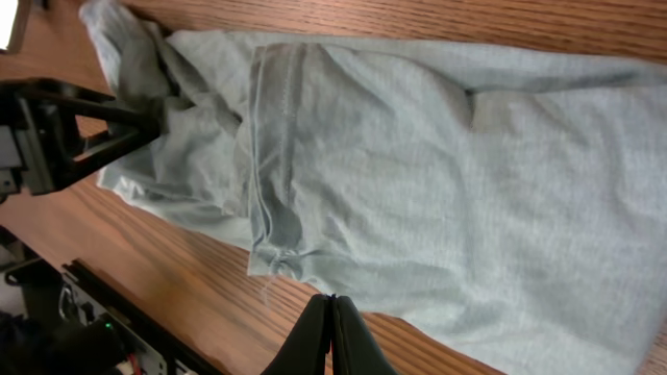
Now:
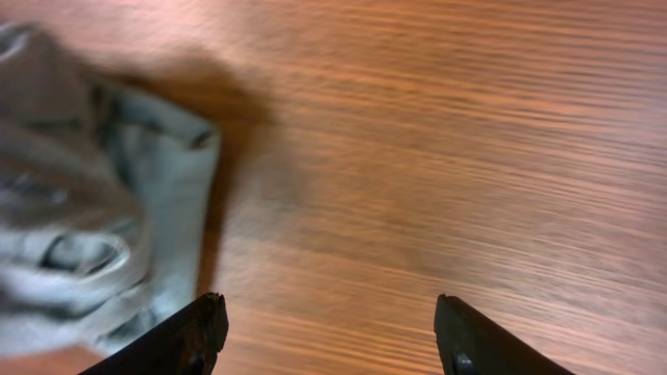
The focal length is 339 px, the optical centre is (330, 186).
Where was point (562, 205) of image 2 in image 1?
out of view
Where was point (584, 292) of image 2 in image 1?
out of view
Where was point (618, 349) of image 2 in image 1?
out of view
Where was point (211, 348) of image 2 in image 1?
on the gripper
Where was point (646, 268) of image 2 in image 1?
out of view
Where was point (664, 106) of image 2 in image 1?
out of view
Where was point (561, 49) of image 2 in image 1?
out of view
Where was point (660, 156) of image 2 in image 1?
out of view
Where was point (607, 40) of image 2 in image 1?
out of view
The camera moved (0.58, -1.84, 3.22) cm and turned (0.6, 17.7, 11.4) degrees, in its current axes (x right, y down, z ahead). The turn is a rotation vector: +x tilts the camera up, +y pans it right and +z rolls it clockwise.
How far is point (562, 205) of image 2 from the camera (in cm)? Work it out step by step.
In image 1: out of view, so can't triangulate
Depth ~ 15.2 cm
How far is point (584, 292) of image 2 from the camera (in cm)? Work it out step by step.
In image 1: out of view, so can't triangulate
Depth ~ 16.4 cm
